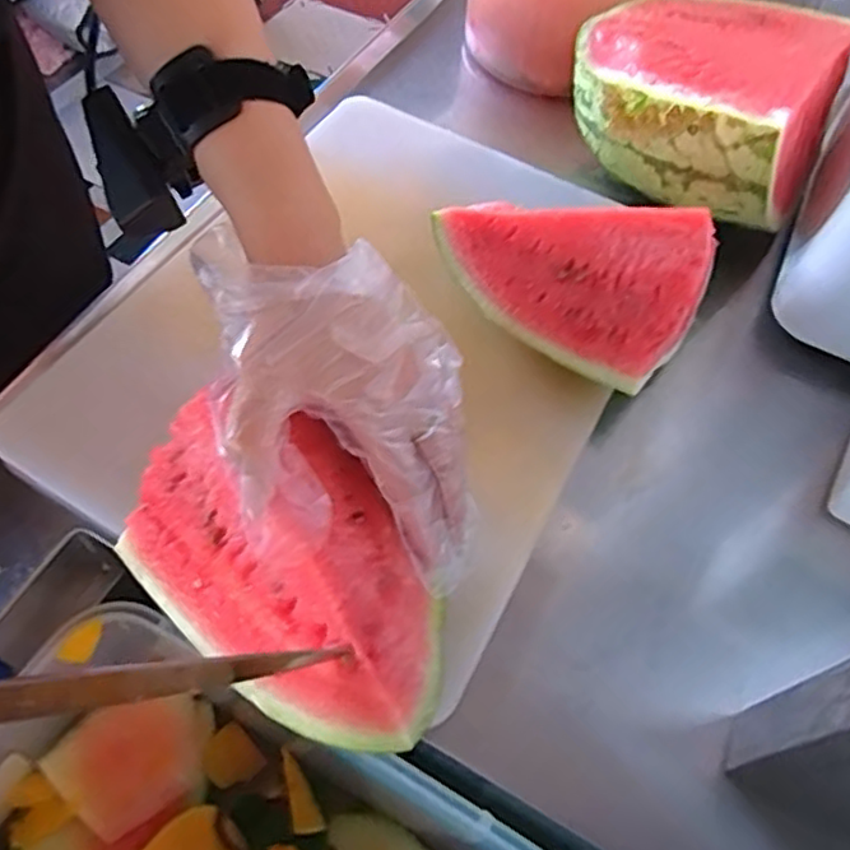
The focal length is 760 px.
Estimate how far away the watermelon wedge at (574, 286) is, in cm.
43.3
